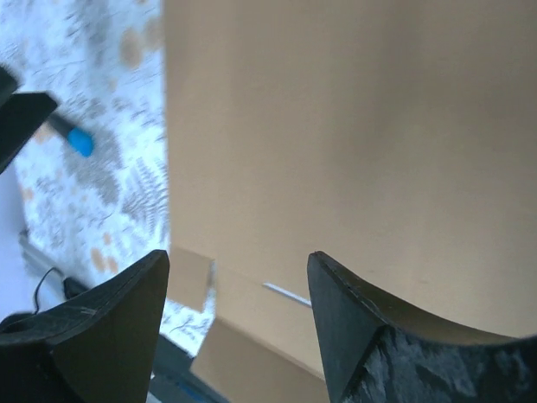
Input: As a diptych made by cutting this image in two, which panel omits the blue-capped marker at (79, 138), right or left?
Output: right
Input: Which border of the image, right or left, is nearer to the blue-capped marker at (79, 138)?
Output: left
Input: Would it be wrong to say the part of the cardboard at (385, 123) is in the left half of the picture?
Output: yes
